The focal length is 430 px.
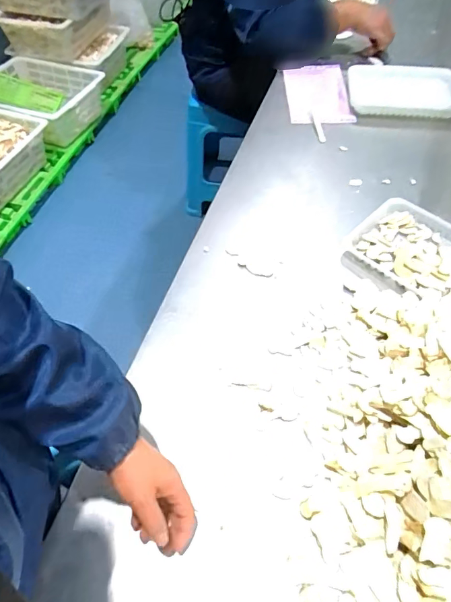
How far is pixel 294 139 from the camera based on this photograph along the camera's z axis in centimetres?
89.8

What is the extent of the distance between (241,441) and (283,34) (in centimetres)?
99.5

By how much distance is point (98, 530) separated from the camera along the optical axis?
0.49m

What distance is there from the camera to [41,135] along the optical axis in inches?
70.03

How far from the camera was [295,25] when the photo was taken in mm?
1031

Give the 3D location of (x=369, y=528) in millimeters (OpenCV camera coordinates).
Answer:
(154, 243, 468)

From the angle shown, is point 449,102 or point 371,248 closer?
point 371,248

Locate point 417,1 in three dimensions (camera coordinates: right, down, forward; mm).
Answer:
(573, -893, 1268)

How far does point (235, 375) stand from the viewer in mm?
596

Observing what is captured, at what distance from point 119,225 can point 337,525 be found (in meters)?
1.62

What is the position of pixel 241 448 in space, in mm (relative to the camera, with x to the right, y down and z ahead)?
(20, 183, 541)

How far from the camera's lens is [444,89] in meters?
0.93

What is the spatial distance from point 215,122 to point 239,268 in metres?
0.96

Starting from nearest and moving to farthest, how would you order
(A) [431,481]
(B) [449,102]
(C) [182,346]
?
1. (A) [431,481]
2. (C) [182,346]
3. (B) [449,102]

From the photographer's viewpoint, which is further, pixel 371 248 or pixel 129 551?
pixel 371 248

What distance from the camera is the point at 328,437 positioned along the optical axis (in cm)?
54.6

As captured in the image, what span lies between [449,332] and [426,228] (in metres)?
0.22

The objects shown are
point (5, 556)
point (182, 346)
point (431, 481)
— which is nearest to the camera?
point (5, 556)

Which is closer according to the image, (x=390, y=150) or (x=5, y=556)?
(x=5, y=556)

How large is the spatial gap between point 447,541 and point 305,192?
1.896ft

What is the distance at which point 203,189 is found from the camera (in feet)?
6.04

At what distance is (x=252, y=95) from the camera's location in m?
1.33

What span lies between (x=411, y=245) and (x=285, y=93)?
1.647ft
